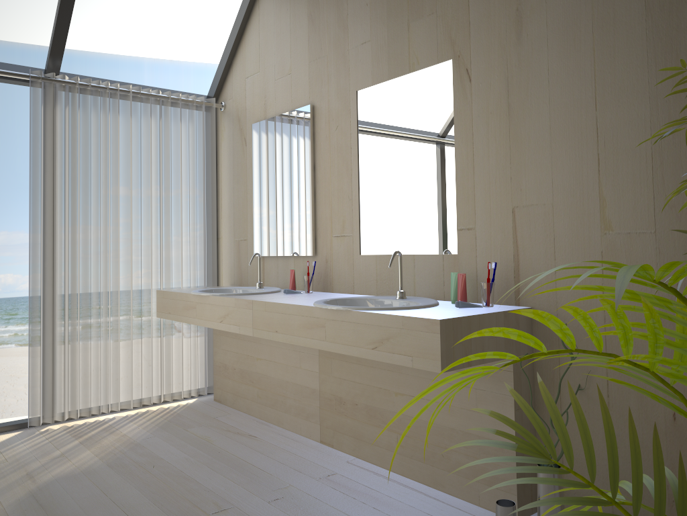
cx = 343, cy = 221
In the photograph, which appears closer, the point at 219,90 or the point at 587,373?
the point at 587,373

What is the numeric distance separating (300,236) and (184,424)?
51.5 inches

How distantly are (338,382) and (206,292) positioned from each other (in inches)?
42.2

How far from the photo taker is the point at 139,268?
3.83 m

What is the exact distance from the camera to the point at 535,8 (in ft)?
7.57

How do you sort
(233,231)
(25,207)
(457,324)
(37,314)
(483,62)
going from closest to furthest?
1. (457,324)
2. (483,62)
3. (37,314)
4. (233,231)
5. (25,207)

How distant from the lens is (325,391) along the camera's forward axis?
309 cm

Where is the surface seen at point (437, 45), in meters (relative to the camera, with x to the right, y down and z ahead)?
(0.43, -0.80, 2.70)

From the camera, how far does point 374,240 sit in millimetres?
3018

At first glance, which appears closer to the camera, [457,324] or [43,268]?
[457,324]

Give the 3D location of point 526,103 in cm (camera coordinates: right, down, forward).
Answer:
(72, -47, 233)

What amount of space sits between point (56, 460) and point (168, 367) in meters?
1.06

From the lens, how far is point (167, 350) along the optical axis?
396 cm

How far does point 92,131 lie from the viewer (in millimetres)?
3734

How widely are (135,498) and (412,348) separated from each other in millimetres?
1368

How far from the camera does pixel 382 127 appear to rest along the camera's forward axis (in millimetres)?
2979

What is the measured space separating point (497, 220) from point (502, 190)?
125 mm

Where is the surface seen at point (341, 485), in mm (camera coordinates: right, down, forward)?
(-7, 1130, 2554)

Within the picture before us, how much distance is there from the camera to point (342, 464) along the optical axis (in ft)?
9.19

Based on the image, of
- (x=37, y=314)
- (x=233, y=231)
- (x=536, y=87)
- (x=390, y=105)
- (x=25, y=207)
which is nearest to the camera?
(x=536, y=87)

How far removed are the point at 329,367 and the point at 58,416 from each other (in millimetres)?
1721

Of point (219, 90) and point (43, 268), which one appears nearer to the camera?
point (43, 268)

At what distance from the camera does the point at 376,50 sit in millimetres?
3017
